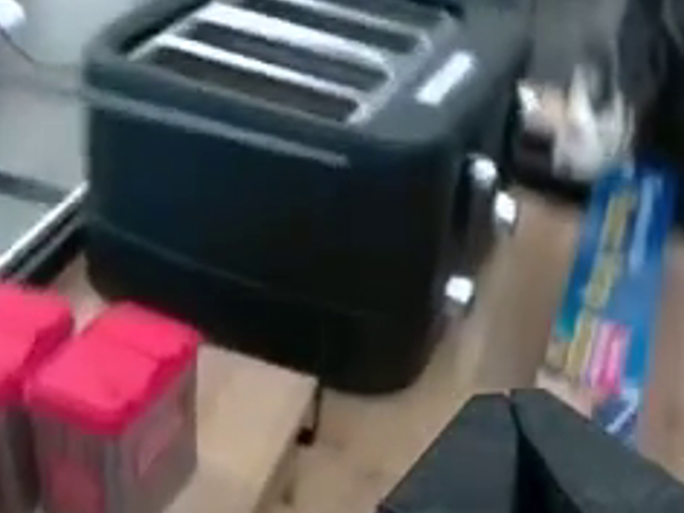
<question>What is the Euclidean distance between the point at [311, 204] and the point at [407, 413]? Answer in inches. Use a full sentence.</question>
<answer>The estimated distance from the point at [407, 413] to the point at [311, 204] is 5.6 inches.</answer>
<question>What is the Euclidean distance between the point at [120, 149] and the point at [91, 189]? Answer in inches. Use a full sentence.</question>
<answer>The estimated distance from the point at [91, 189] to the point at [120, 149] is 2.0 inches.</answer>
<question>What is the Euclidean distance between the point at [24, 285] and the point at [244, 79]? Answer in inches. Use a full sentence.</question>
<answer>The estimated distance from the point at [244, 79] to the point at [24, 285] is 7.9 inches.</answer>
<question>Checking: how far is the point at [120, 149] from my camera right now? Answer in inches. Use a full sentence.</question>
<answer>The point at [120, 149] has a depth from the camera of 20.3 inches.</answer>
